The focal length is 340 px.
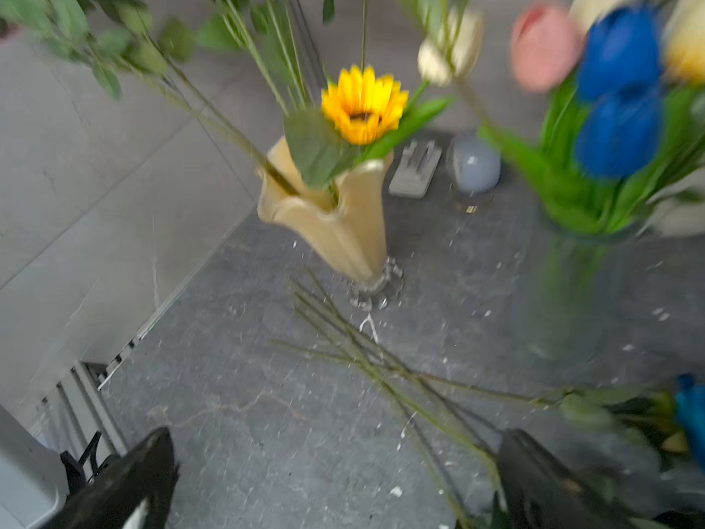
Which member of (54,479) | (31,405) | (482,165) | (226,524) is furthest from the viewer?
(31,405)

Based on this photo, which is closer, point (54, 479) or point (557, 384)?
point (54, 479)

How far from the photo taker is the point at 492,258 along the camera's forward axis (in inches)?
18.36

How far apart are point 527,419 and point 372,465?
17.1cm

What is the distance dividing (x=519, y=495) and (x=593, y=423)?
0.307m

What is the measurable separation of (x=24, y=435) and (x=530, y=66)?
1.513 feet

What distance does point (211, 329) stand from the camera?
0.553m

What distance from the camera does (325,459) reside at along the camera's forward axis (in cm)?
39.8

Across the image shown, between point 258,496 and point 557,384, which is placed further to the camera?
point 258,496

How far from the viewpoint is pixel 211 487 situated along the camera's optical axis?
1.378 feet

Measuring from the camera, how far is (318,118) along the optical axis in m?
0.263

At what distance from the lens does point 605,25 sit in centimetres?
15.4

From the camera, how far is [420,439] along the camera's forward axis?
1.248 feet

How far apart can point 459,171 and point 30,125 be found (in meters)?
0.618

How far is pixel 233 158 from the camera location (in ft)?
2.304

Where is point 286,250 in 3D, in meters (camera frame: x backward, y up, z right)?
(-0.596, 0.024, -0.118)

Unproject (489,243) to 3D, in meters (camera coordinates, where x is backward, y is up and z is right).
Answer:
(-0.480, 0.029, 0.193)

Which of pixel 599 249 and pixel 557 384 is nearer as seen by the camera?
pixel 599 249

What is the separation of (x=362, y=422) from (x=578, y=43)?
1.247 ft

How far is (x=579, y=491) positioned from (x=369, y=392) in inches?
14.39

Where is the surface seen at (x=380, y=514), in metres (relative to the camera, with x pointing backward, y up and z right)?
(-0.356, -0.238, 0.028)

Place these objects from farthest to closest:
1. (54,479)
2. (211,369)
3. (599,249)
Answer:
(211,369), (54,479), (599,249)

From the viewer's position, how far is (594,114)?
155 mm
